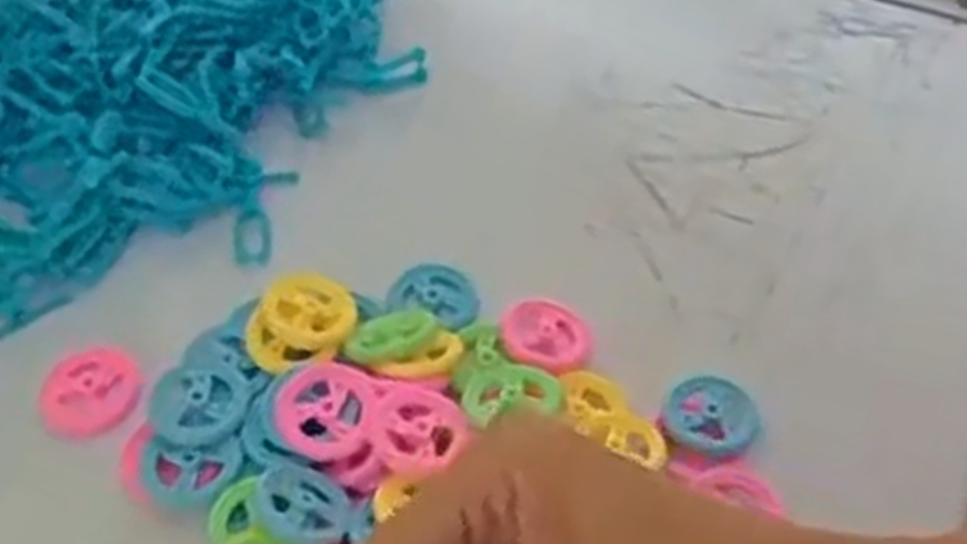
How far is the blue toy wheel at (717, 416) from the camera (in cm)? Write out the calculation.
Opposite edges: (659, 416), (761, 417)
True size ≈ 3.1 cm
Size in the image = √((761 - 659)² + (417 - 416)²) = 102 px
Focal length ≈ 1310 px
Depth = focal length · true size / size in the image = 1310 · 3.1 / 102 = 39.8 cm
